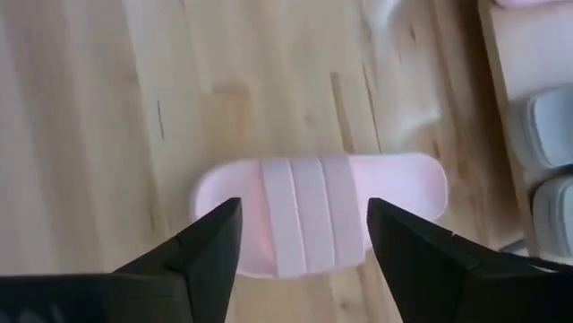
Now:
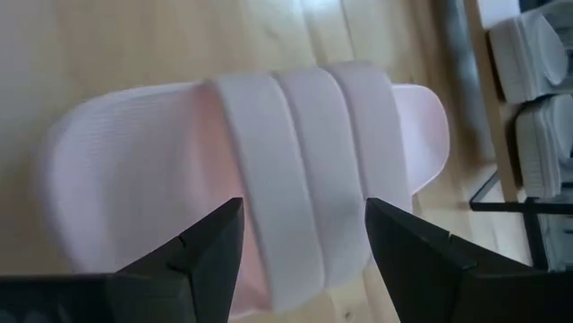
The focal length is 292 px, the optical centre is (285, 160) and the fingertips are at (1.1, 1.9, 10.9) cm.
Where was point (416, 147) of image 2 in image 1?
[422, 198]
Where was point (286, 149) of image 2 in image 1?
[290, 198]
